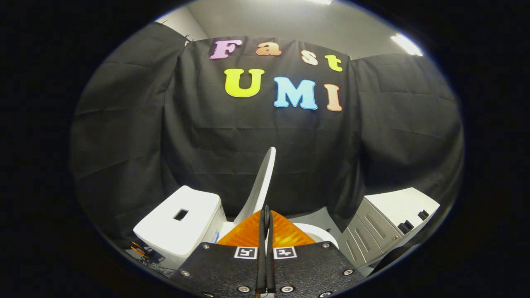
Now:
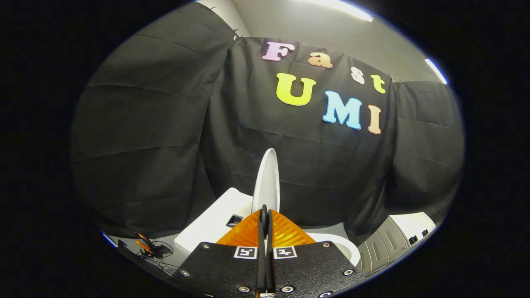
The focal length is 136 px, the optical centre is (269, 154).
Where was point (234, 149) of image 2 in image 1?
[194, 150]
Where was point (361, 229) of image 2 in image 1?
[346, 212]
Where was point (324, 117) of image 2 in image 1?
[275, 103]
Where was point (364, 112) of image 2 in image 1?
[319, 92]
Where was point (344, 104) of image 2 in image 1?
[296, 87]
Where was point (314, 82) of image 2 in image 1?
[262, 71]
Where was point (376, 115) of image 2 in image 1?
[334, 93]
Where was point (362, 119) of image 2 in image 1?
[318, 99]
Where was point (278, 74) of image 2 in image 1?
[226, 71]
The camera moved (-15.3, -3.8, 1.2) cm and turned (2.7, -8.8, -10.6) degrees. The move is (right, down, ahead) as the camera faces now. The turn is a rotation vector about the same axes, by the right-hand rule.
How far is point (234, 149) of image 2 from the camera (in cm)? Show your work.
Match in image 1: (194, 150)
Lens distortion: too large to triangulate
Depth: about 99.3 cm
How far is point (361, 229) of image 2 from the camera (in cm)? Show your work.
Match in image 1: (346, 212)
Lens distortion: too large to triangulate
Depth: about 99.9 cm
